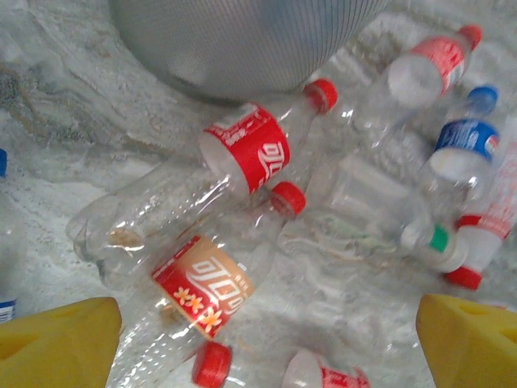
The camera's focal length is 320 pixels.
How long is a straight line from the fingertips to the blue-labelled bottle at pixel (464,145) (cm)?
My estimate: 31.7 centimetres.

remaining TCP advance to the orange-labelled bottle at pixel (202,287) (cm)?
8.8 centimetres more.

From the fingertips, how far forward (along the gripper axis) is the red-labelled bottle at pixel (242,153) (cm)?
Approximately 15.0 centimetres.

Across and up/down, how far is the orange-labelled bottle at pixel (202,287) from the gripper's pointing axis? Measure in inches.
Move 1.6 inches to the left and 2.7 inches down.

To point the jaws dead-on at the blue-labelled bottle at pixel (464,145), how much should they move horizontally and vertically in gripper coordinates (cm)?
The sideways and vertical offset from the gripper's axis to the blue-labelled bottle at pixel (464,145) is 20.2 centimetres to the right and 2.1 centimetres down.

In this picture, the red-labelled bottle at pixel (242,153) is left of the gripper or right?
Left, no doubt.

